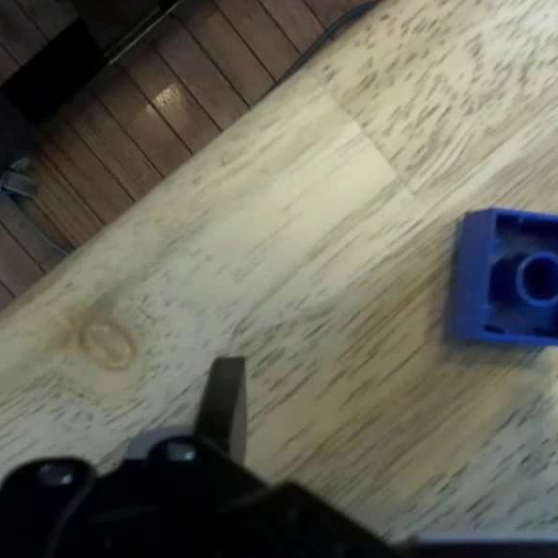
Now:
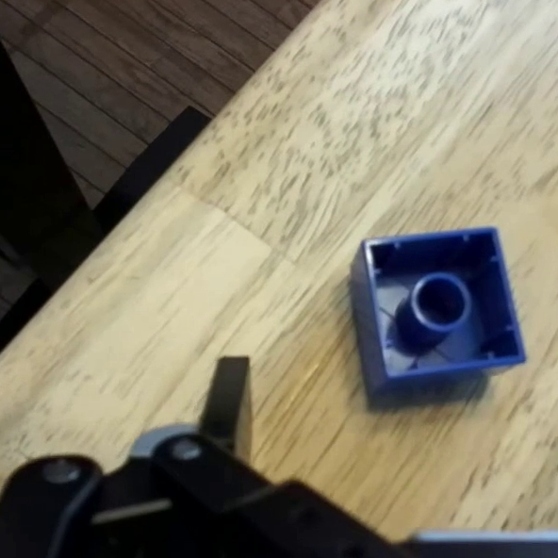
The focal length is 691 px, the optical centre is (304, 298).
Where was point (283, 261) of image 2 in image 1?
[403, 189]
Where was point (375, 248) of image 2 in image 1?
[500, 217]
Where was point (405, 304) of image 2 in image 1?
[507, 265]
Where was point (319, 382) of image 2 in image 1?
[407, 307]
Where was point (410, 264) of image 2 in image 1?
[523, 230]
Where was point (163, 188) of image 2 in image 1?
[308, 88]
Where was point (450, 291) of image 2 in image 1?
[552, 272]
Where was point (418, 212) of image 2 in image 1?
[539, 171]
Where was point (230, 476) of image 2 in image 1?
on the gripper
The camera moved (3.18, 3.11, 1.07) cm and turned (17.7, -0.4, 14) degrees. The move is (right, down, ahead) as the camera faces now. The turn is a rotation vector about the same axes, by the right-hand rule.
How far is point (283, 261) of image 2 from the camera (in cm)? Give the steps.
Same point in image 1: (403, 189)
Lens distortion: small
Corrected for the turn = (403, 189) rotated by (-17.7, 0.4, -14) degrees = (404, 381)
Disparity in x = 404 − 283 = 121 px
Pixels from centre = 404 − 304 = 100 px
Depth = (focal length × move right − pixels from centre × move ahead) ÷ disparity = (691 × 3.18 − 100 × 1.07) ÷ 121 = (2197.38 − 107) ÷ 121 = 2090.38 ÷ 121 = 17.3 cm
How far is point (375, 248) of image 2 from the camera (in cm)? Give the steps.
Same point in image 1: (500, 217)
Lens distortion: small
Corrected for the turn = (500, 217) rotated by (-17.7, 0.4, -14) degrees = (506, 384)
Disparity in y = 384 − 248 = 136 px
Pixels from centre = 384 − 298 = 86 px
Depth = (focal length × move down − pixels from centre × move ahead) ÷ disparity = (691 × 3.11 − 86 × 1.07) ÷ 136 = (2149.01 − 92.02) ÷ 136 = 2056.99 ÷ 136 = 15.1 cm
